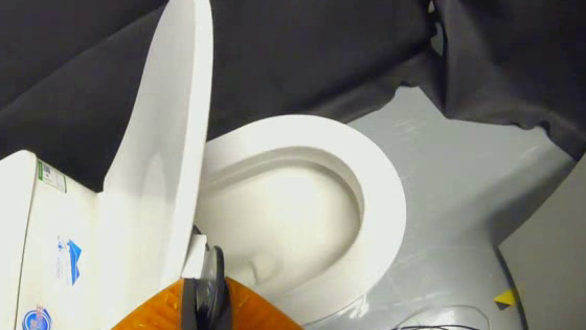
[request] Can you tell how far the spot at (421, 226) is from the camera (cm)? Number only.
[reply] 84.9
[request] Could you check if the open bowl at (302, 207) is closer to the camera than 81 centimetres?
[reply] Yes
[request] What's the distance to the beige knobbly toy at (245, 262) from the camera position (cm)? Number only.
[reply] Not in frame
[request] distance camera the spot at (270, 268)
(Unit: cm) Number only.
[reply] 66.3
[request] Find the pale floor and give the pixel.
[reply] (464, 177)
